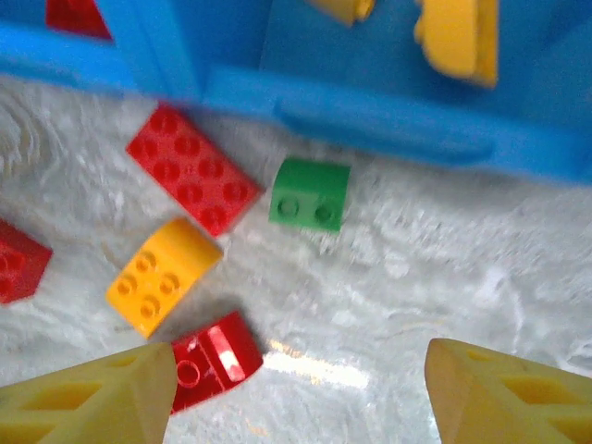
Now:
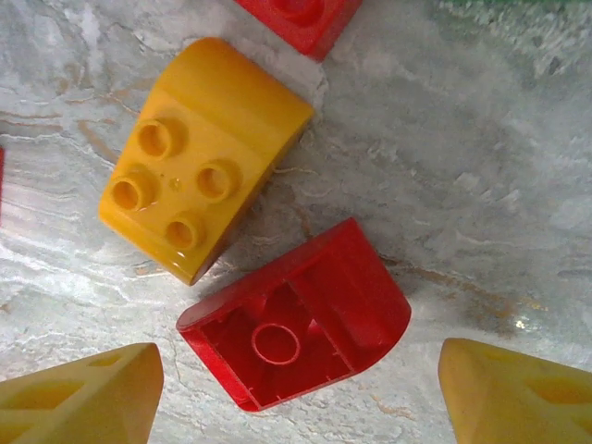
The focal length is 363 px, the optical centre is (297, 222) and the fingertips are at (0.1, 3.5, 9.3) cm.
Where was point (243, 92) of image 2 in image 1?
[188, 246]
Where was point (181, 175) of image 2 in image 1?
[152, 281]
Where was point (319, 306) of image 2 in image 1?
[211, 353]
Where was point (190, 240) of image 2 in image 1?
[151, 313]
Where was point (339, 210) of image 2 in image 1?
[232, 305]
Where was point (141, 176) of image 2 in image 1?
[133, 280]
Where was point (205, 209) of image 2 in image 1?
[162, 298]
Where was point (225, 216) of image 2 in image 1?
[171, 303]
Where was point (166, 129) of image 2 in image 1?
[149, 260]
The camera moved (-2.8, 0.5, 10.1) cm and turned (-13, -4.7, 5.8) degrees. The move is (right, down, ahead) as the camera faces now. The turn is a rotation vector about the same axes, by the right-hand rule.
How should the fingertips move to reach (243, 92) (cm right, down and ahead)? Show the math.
In image 1: (188, 246)
Lens distortion: small
Without the rotation = (188, 246) rotated by (13, 4.7, -5.8) degrees = (218, 173)
Shift in y = 173 - 92 = 81 px
Pixels from centre = 173 - 222 = -49 px
Depth = (focal length * move down - pixels from centre * move ahead) / shift = (363 * 0.5 - (-49) * 10.1) / 81 = (181.5 - (-494.9)) / 81 = 676.4 / 81 = 8.4 cm
Right of the camera = (x - centre x) * depth / focal length = (243 - 297) * 8.4 / 363 = -1.2 cm
Down from the camera = (y - centre y) * depth / focal length = (92 - 222) * 8.4 / 363 = -3.0 cm
Offset = (right, down, depth) - fingertips = (-1.2, -3.0, 8.4) - (0.1, 3.5, 9.3) = (-1.3, -6.5, -0.9) cm
If I closed now, would that point be between the fingertips? no
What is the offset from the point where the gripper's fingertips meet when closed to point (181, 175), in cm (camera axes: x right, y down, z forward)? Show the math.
In image 1: (152, 281)
Lens distortion: small
Without the rotation = (152, 281) rotated by (13, 4.7, -5.8) degrees = (190, 210)
Shift in y = 210 - 175 = 35 px
Pixels from centre = 210 - 222 = -12 px
Depth = (focal length * move down - pixels from centre * move ahead) / shift = (363 * 0.5 - (-12) * 10.1) / 35 = (181.5 - (-121.2)) / 35 = 302.7 / 35 = 8.6 cm
Right of the camera = (x - centre x) * depth / focal length = (181 - 297) * 8.6 / 363 = -2.7 cm
Down from the camera = (y - centre y) * depth / focal length = (175 - 222) * 8.6 / 363 = -1.1 cm
Offset = (right, down, depth) - fingertips = (-2.7, -1.1, 8.6) - (0.1, 3.5, 9.3) = (-2.8, -4.6, -0.7) cm
If I closed now, would that point be between the fingertips? no
